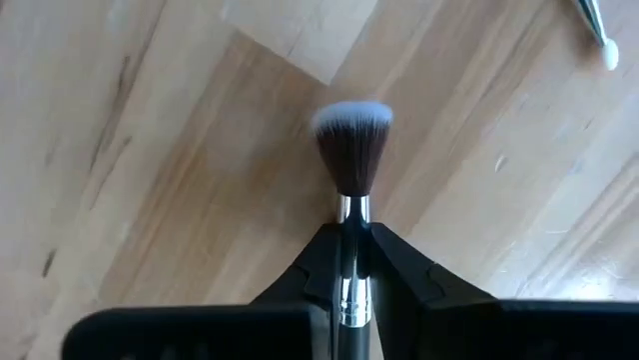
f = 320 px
Operator: How far does the surface at (300, 78) lie from the point of view of this shot in millimetres? Format: JSON
Robot: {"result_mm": 98}
Operator: Say how far the surface at (279, 262) is from the surface at (64, 162). [millimetres] Format: JSON
Robot: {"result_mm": 73}
Operator: Tell me the distance from the viewpoint to the surface at (351, 247). [millimetres] Format: JSON
Robot: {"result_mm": 96}
Operator: Distance, the surface at (592, 136) to the surface at (67, 216) in millimetres? Format: JSON
Robot: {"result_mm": 175}
